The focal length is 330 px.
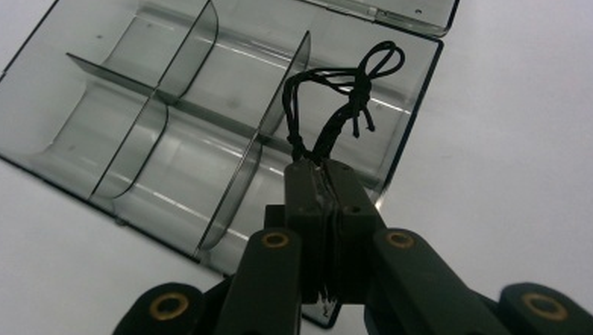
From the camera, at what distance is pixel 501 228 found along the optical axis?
15.9 cm

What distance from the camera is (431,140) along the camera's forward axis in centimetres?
17.3

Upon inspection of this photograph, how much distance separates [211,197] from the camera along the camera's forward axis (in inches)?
6.77

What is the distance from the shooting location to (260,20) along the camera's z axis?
198mm

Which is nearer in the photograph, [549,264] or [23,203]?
[549,264]

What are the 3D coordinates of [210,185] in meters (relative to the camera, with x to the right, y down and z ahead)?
(-0.046, 0.010, 0.174)

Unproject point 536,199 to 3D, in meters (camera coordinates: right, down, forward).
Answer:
(0.116, 0.015, 0.161)

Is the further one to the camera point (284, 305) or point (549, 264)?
point (549, 264)

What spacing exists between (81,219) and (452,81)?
216 mm

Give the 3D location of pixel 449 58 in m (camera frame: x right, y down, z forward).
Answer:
(0.085, -0.061, 0.185)

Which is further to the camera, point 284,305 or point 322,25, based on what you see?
point 322,25

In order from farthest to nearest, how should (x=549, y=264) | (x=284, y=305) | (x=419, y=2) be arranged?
(x=419, y=2) → (x=549, y=264) → (x=284, y=305)

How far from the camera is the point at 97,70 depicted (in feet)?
0.59

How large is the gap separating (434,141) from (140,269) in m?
0.17

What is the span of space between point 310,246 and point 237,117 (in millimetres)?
120

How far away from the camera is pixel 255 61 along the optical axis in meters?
0.19

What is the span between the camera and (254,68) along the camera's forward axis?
19.0 centimetres

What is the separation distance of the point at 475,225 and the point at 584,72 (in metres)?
0.10

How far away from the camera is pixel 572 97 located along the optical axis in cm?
17.4

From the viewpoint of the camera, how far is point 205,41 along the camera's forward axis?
18.9cm

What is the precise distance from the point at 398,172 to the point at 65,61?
0.685ft

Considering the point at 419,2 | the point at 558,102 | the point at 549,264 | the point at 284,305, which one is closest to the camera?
the point at 284,305

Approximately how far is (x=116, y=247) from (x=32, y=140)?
87 mm
